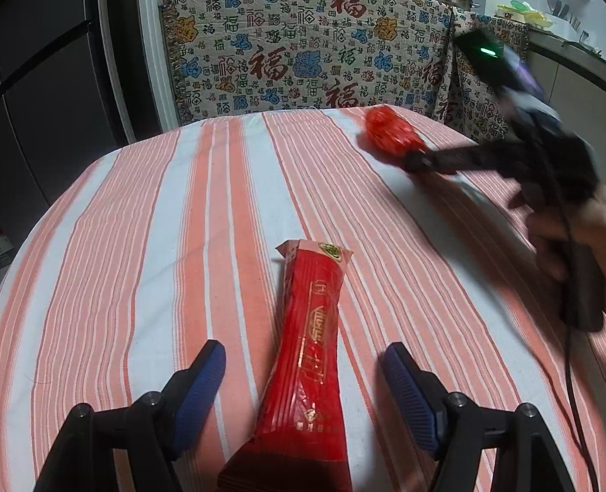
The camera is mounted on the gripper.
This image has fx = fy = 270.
Comparing the long red foil snack wrapper seen at (304, 372) and pixel (181, 421), the smaller distance from the camera belongs to pixel (181, 421).
From the viewpoint of this photo, the striped worktop seen at (134, 255) is 15.4 cm away.
Pixel (321, 180) is at a depth of 21.0 cm.
Of pixel (382, 194) and pixel (240, 423), the more remote from the camera is pixel (382, 194).
